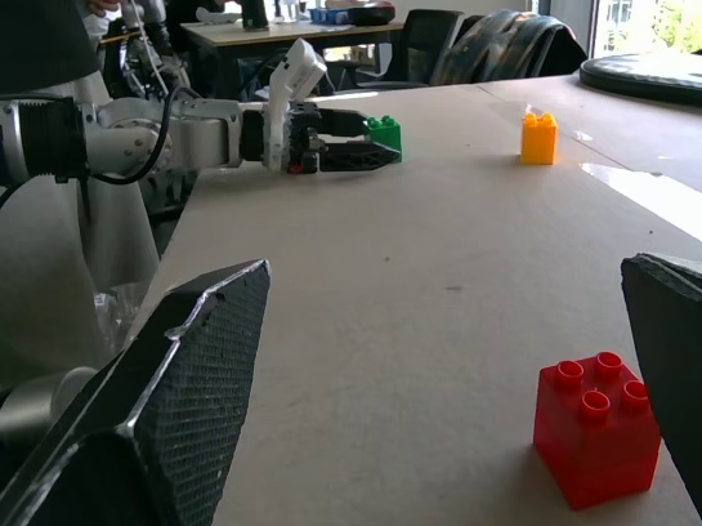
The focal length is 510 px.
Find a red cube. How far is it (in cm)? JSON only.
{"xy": [597, 438], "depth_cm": 16.0}
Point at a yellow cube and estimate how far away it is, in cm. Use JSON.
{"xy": [539, 132], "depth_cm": 46.2}
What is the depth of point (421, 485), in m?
0.185
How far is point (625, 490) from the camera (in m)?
0.175
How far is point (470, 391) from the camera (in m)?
0.225
